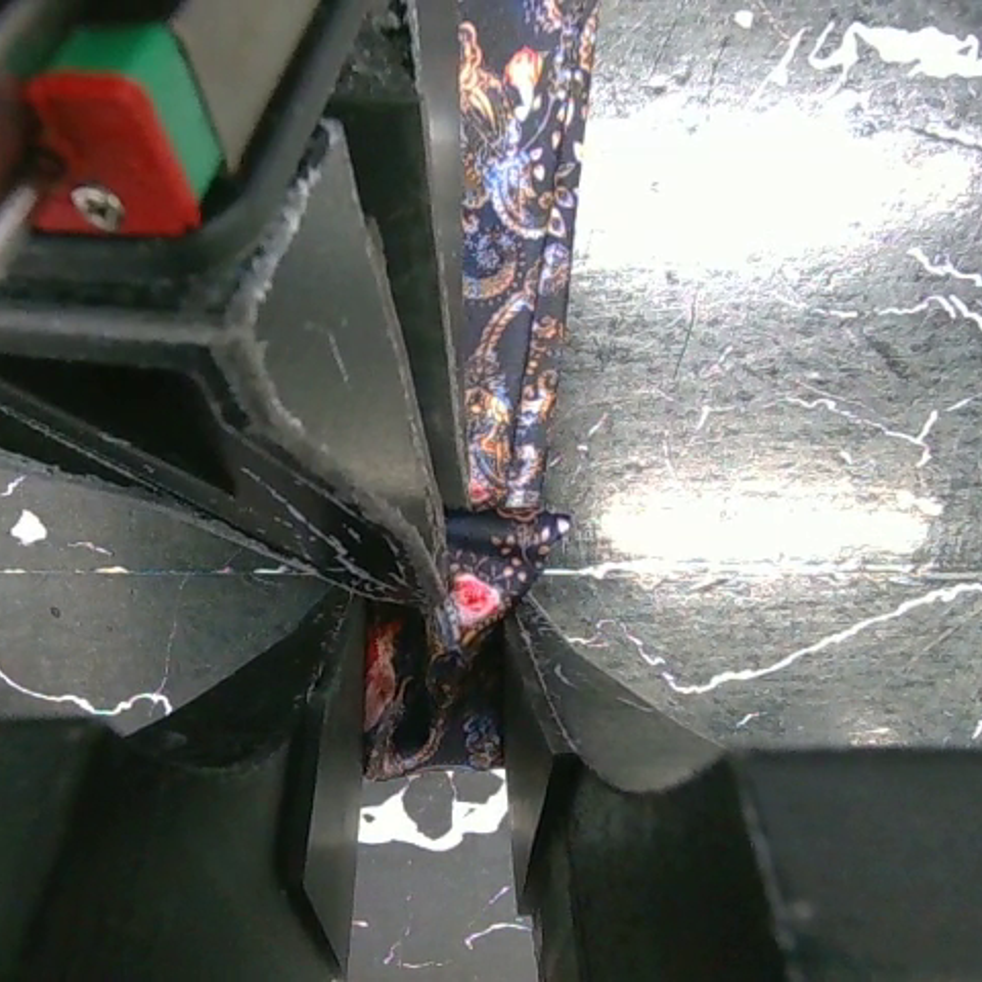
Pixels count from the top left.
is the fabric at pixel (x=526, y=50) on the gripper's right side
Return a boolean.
True

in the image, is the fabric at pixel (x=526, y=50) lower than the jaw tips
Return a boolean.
False.

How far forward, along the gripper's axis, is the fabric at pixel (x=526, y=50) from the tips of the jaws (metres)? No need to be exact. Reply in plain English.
Along the gripper's pointing direction, the fabric at pixel (x=526, y=50) lies ahead of the fingertips by 0.04 metres.

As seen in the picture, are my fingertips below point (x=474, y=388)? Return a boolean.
True.

